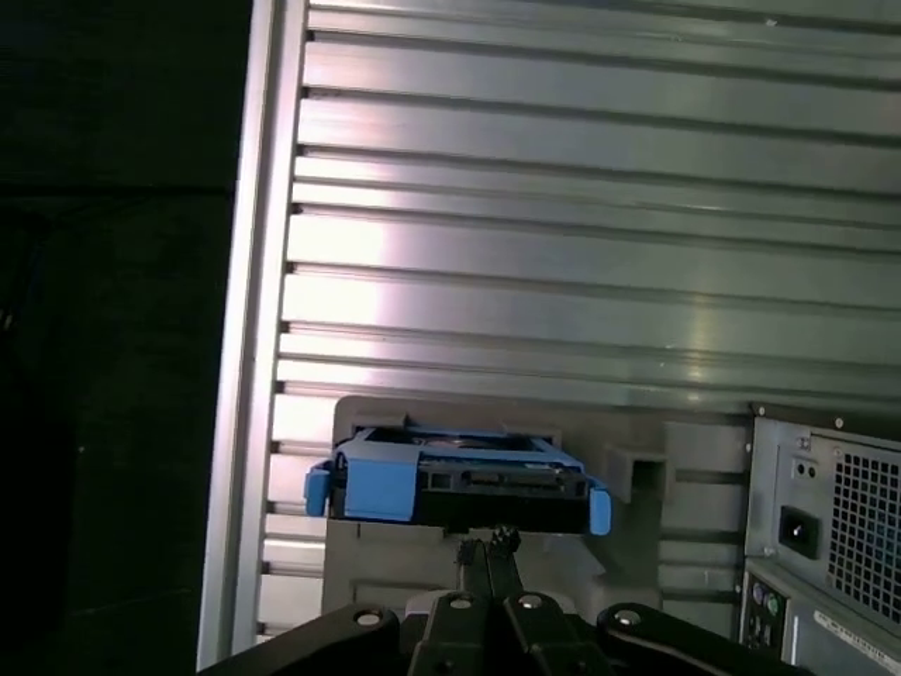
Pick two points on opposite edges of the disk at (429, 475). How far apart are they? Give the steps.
True size ≈ 11.3 cm
Opposite edges: (312, 466), (606, 490)
Size in pixels = sqrt((606 - 312)^2 + (490 - 466)^2) = 295 px
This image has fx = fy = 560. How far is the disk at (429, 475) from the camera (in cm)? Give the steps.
Distance from the camera = focal length * true size / size in pixels = 560 * 11.3 / 295 = 21.5 cm
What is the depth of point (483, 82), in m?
0.37
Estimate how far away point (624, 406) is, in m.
0.37
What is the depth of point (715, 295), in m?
0.37
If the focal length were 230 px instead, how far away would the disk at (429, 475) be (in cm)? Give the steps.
Distance from the camera = focal length * true size / size in pixels = 230 * 11.3 / 295 = 8.8 cm
